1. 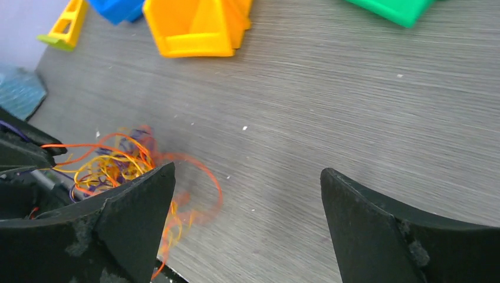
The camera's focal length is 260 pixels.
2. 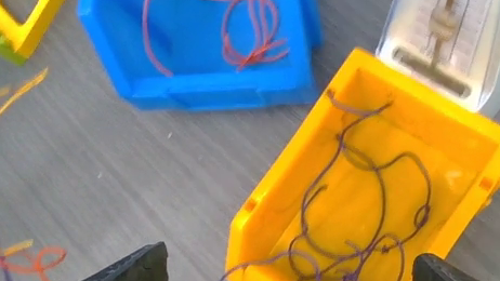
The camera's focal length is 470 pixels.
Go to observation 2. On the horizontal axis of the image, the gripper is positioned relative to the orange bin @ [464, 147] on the left.
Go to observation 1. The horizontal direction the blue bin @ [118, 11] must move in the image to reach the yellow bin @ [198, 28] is right.
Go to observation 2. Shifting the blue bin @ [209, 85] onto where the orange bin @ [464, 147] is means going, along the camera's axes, 17.7 cm to the right, 5.0 cm down and 3.6 cm back.
